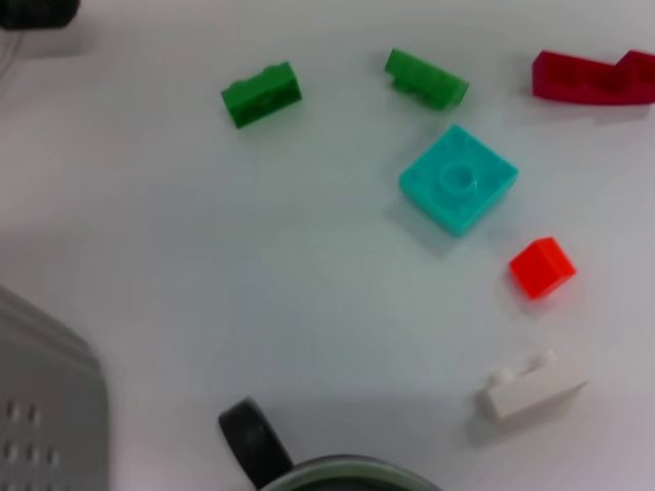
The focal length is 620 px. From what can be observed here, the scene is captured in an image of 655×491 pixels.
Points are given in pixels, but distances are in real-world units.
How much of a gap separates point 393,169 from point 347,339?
0.073 m

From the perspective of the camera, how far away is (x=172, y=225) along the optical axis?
0.260 m

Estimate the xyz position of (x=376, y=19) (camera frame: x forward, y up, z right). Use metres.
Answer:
(0.284, 0.104, 0.025)

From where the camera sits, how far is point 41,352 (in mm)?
188

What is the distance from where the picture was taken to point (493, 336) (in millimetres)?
224

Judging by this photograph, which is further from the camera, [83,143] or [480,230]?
[83,143]

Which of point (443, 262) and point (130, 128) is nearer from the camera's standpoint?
point (443, 262)

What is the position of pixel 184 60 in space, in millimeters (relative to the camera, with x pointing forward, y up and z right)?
(292, 88, -63)

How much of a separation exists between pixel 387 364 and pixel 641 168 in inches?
4.82

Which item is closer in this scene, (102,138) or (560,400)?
(560,400)

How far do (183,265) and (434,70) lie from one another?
0.422ft

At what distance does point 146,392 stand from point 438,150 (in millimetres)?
144

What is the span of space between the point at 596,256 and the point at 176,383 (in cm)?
16.2

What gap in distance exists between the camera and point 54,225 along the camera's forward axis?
269mm

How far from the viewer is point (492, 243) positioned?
237 millimetres

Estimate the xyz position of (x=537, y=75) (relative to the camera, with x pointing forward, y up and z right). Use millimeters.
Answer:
(249, 69, 86)

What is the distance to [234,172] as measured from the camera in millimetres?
265

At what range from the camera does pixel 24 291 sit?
259mm

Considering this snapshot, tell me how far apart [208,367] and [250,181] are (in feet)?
0.260

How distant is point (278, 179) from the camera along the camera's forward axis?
26.1 centimetres

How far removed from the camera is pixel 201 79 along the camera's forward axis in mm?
286
